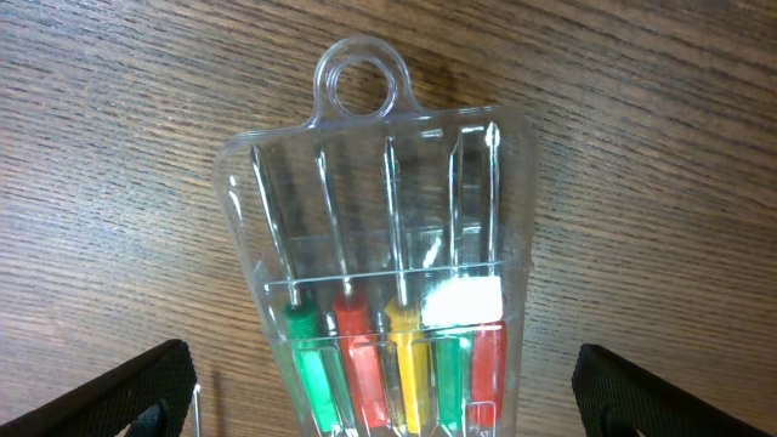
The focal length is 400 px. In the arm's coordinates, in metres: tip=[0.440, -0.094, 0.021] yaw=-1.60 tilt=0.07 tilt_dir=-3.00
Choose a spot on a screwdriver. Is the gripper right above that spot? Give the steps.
Screwdriver: at (352, 305)
Where the gripper would land: (383, 295)
Offset right in the picture ≈ -0.009 m
Offset up in the picture ≈ -0.004 m
Picture right, in the arm's axes = (cos(yaw), sin(yaw)) = (cos(-1.60), sin(-1.60)) = (-0.029, -1.000)
Picture up, in the arm's axes = (-sin(yaw), cos(yaw)) = (1.000, -0.029)
Move = offset right × picture right + offset up × picture up = -0.009 × (-0.029, -1.000) + (-0.004) × (1.000, -0.029) = (-0.004, 0.009) m
Goal = tip + move = (0.440, -0.094) + (-0.004, 0.009) = (0.436, -0.085) m
Distance to move = √((-0.004)² + 0.009²) = 0.010 m
Lined up (within 0.02 m)? 0.010 < 0.02, so yes
